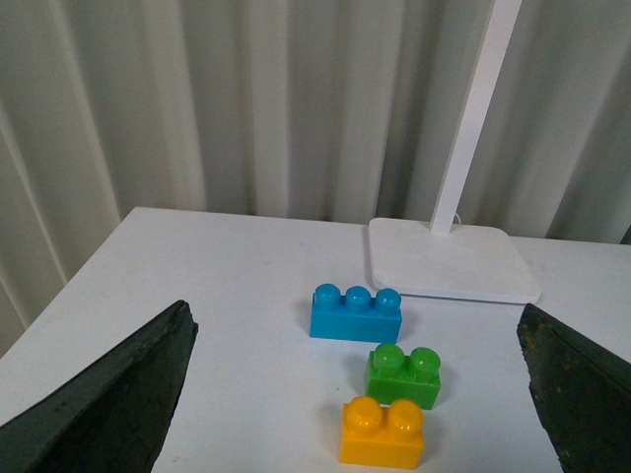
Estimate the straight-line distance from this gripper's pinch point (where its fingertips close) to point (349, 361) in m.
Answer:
0.323

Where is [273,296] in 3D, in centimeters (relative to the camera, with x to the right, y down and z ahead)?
(-5.1, 6.7, 48.8)

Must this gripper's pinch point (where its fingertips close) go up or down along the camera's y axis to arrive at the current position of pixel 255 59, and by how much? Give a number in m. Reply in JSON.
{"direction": "up", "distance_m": 0.279}

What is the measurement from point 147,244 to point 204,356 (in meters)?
0.239

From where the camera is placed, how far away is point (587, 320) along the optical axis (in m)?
0.491

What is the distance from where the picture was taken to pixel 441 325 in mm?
459

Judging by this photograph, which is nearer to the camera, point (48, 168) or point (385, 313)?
point (385, 313)

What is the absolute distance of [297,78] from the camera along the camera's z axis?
58.0 cm

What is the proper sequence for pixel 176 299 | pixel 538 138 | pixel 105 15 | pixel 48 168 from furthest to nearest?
pixel 48 168
pixel 538 138
pixel 105 15
pixel 176 299

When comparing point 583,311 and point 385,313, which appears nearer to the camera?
point 385,313

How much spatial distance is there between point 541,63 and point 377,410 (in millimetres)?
551

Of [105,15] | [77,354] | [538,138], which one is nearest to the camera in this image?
[77,354]

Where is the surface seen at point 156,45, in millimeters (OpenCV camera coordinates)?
(-225, -279, 554)

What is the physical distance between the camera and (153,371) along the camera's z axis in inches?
3.09

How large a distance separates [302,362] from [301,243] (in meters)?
0.230

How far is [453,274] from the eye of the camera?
1.721 feet

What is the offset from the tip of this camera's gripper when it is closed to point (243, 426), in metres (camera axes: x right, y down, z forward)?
(-0.073, 0.141, 0.238)

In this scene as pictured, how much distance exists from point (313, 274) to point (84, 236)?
0.507 m

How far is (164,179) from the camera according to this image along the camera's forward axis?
684mm

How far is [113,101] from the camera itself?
616 mm

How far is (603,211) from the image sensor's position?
675mm

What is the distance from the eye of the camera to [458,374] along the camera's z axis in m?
0.397

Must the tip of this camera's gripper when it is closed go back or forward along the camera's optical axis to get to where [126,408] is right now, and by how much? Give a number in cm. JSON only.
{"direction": "back", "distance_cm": 3.1}

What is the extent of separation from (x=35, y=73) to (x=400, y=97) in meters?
0.558

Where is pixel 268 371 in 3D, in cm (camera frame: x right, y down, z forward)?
(-4.6, 12.9, 39.0)

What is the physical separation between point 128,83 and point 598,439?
68.7 cm
